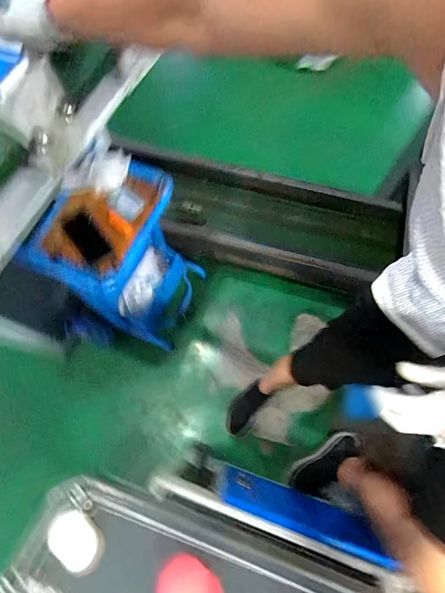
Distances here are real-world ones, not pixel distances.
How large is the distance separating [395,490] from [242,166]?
4.161ft

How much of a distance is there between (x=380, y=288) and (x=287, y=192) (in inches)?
35.43

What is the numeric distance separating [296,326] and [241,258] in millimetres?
387

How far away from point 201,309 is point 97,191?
655 mm

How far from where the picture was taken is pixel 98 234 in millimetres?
807

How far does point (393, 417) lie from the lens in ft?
1.28

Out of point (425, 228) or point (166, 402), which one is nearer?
point (425, 228)

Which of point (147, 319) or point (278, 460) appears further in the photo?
point (147, 319)

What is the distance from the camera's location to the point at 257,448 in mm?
1108

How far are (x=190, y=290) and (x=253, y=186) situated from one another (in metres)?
0.56

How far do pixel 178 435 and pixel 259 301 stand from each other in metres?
0.65

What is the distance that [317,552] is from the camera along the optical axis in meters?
0.52

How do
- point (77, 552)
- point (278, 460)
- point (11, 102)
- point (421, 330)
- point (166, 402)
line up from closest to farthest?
point (77, 552) < point (11, 102) < point (421, 330) < point (278, 460) < point (166, 402)

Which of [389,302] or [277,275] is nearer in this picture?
[389,302]

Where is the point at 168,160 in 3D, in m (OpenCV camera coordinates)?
(-0.249, -0.634, 1.376)

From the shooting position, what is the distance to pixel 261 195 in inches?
52.86

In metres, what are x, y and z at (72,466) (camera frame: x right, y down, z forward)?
(-0.569, 0.649, 1.126)

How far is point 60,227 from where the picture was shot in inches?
29.81

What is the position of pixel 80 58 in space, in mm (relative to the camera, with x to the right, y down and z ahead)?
(-228, -384, 476)

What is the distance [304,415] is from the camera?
1.16m

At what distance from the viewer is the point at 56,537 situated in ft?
0.85

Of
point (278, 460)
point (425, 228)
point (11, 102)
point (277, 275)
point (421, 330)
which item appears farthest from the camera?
point (277, 275)

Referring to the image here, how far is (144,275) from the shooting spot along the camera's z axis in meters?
1.20
